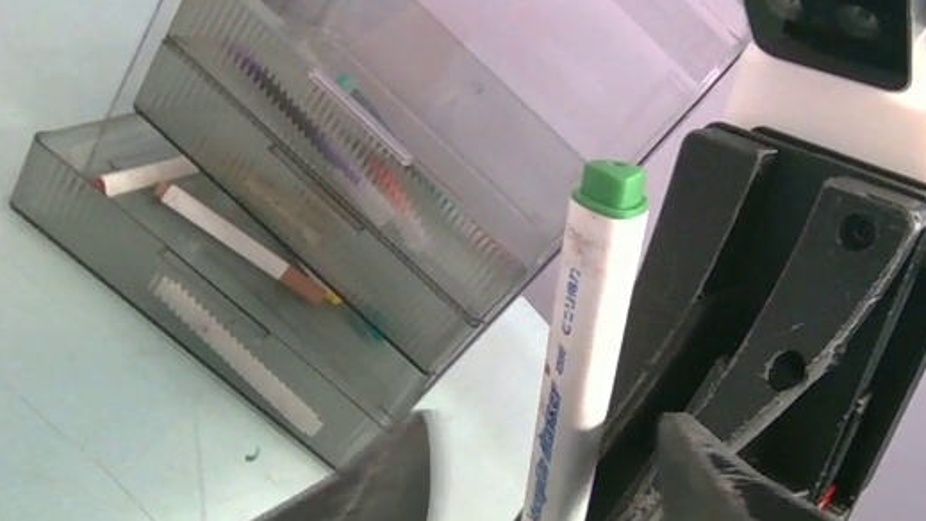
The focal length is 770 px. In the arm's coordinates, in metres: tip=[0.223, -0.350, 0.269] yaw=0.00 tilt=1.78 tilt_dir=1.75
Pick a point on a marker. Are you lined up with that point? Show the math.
Marker: pixel (609, 204)
Where the gripper would land, going straight down: (545, 431)
Error right in the picture ~ -0.023 m, after correcting for the viewing angle (in raw pixels, the point is right of the landing spot)
Error up in the picture ~ -0.003 m
Picture right, in the arm's axes = (cos(yaw), sin(yaw)) = (cos(0.00), sin(0.00)) = (1.000, 0.000)
Picture up, in the arm's axes = (-sin(yaw), cos(yaw)) = (0.000, 1.000)
Move = error right * picture right + error up * picture up = -0.023 * (1.000, 0.000) + (-0.003) * (0.000, 1.000) = (-0.023, -0.003) m
Goal = tip + move = (0.223, -0.350) + (-0.023, -0.003) = (0.200, -0.353) m
Length of the move = sqrt((-0.023)**2 + (-0.003)**2) = 0.023 m
Lined up (within 0.02 m)? 0.023 >= 0.02, so no
